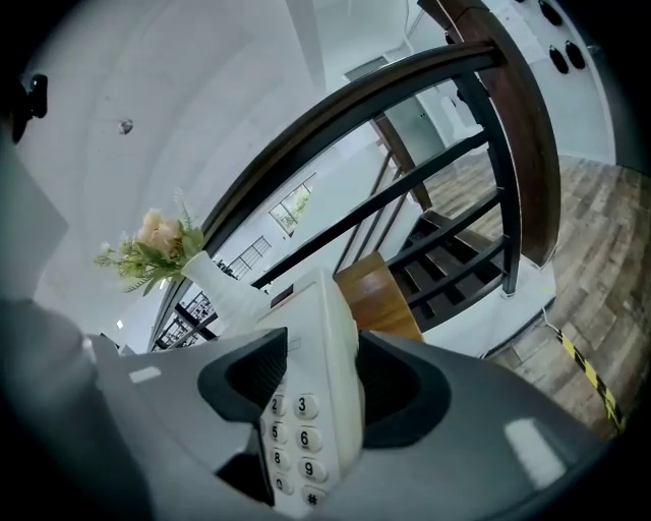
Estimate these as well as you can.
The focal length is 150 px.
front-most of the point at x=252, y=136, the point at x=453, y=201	the point at x=252, y=136
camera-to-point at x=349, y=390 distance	6.7 cm
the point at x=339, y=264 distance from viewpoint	204.9 cm
